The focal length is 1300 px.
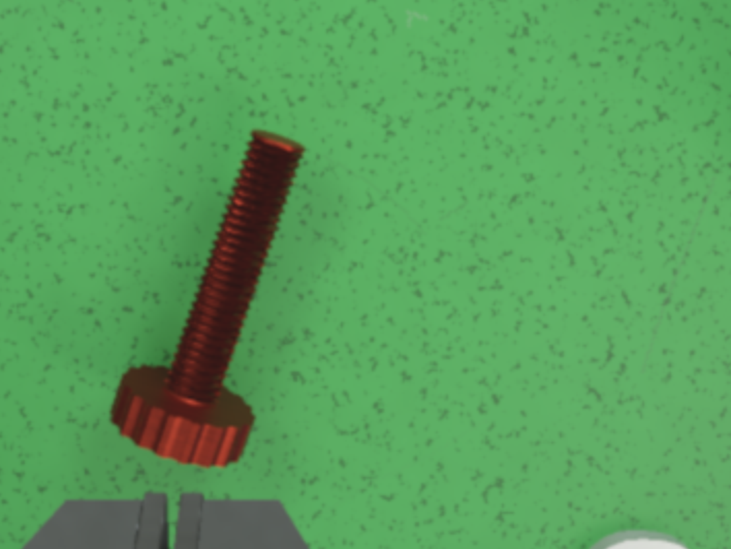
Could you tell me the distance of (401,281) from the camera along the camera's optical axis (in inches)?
7.33

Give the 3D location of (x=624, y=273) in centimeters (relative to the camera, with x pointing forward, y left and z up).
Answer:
(19.0, -3.7, 0.0)

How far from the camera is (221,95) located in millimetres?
176

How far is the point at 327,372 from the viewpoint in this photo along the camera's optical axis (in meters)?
0.189

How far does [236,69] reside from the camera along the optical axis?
0.176m

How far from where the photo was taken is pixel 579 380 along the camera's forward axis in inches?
7.61

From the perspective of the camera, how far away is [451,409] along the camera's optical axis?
0.631 ft

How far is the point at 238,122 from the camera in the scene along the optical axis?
178 millimetres

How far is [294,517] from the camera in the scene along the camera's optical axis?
194 millimetres
